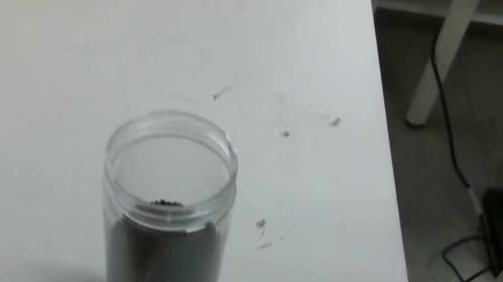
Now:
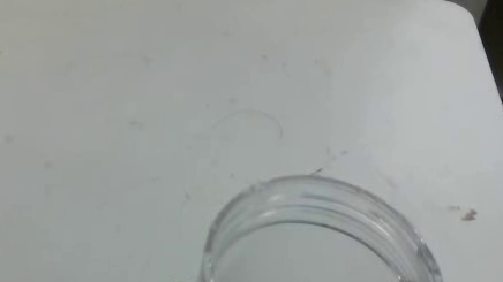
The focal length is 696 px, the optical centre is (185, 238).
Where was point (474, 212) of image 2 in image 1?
[339, 120]
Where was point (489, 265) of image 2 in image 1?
[342, 158]
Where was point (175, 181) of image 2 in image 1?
[117, 96]
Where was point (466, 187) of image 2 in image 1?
[335, 100]
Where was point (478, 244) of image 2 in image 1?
[336, 143]
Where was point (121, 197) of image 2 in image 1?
[76, 109]
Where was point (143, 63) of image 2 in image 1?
out of view
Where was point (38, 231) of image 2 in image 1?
[14, 136]
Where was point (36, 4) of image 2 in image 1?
out of view
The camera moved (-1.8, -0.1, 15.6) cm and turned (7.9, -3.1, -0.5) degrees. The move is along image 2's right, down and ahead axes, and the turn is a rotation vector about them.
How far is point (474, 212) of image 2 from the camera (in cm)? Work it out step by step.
Match in image 1: (339, 120)
Lens distortion: small
With the camera's turn undone = (339, 120) rotated by (-7.9, 3.1, 0.5) degrees = (377, 218)
Shift in x = 377 − 474 = -97 px
Pixels from centre = 377 − 185 = 192 px
Depth = (focal length × move right − pixels from centre × move ahead) / shift = (696 × (-1.8) − 192 × 15.6) / (-97) = (-1252.8 − 2995.2) / (-97) = -4248 / (-97) = 43.8 cm
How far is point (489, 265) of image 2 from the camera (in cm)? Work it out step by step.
Match in image 1: (342, 158)
Lens distortion: small
With the camera's turn undone = (342, 158) rotated by (-7.9, 3.1, 0.5) degrees = (381, 255)
Shift in x = 381 − 489 = -108 px
Pixels from centre = 381 − 185 = 196 px
Depth = (focal length × move right − pixels from centre × move ahead) / shift = (696 × (-1.8) − 196 × 15.6) / (-108) = (-1252.8 − 3057.6) / (-108) = -4310.4 / (-108) = 39.9 cm
